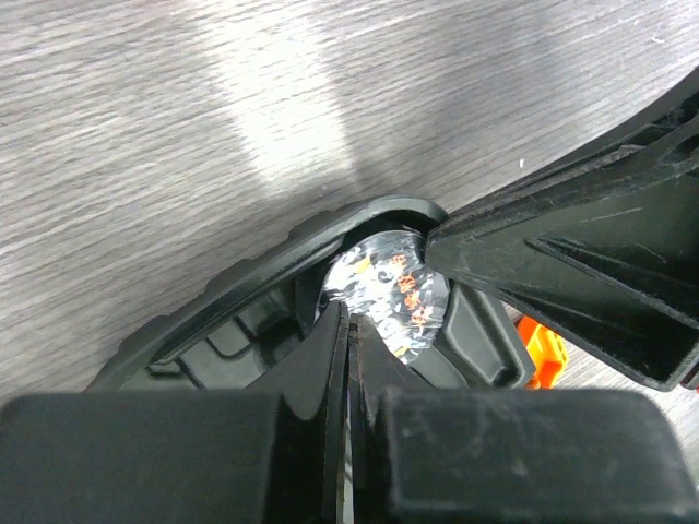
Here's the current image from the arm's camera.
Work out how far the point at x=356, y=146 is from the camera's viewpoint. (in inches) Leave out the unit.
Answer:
6.9
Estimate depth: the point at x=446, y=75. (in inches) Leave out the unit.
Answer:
7.1
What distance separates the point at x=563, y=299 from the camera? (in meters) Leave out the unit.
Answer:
0.139
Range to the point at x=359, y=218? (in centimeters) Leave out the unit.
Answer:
14.7
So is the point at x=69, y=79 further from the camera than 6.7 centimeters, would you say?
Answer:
Yes
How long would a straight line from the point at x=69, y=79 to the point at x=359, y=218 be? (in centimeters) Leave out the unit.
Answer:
9.2
